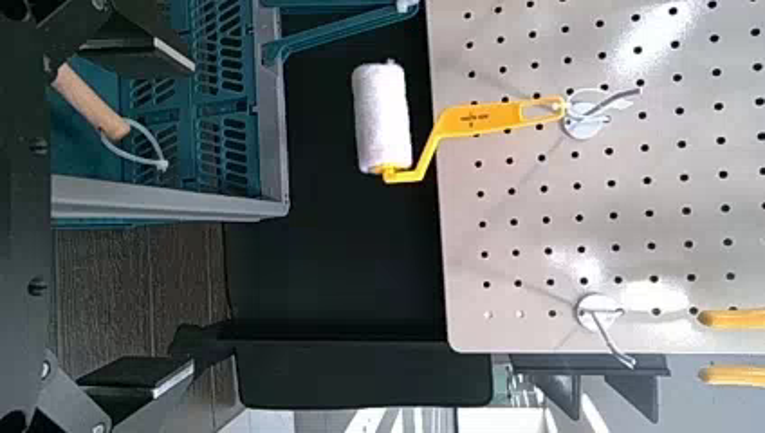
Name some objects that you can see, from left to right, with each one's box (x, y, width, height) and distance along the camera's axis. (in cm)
1. yellow paint roller: [352, 61, 215, 123], 29.2 cm
2. white pegboard: [426, 0, 339, 354], 34.0 cm
3. white pegboard hook: [563, 88, 79, 53], 34.8 cm
4. white pegboard hook: [576, 294, 61, 76], 34.9 cm

